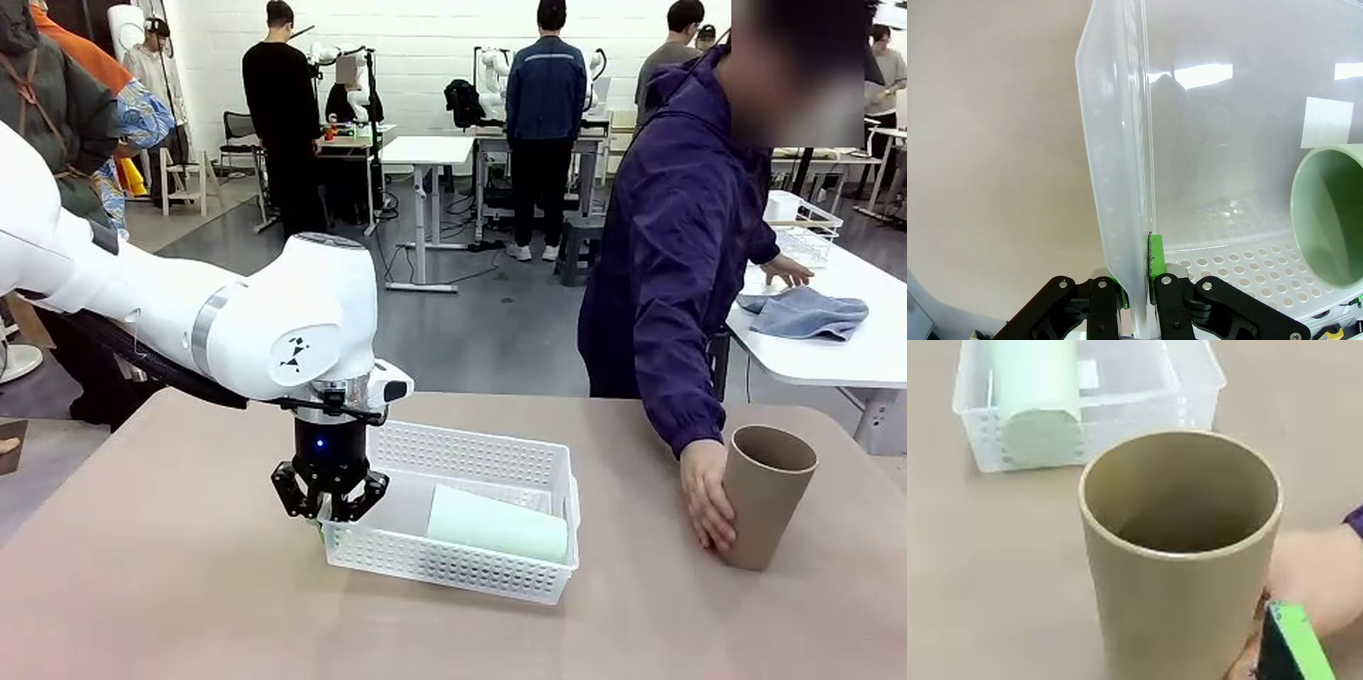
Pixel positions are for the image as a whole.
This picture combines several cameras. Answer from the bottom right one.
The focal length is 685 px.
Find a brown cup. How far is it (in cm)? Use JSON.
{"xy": [1180, 561], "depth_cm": 25.0}
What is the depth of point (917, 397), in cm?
68.4
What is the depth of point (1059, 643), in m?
0.411
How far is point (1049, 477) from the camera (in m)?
0.557
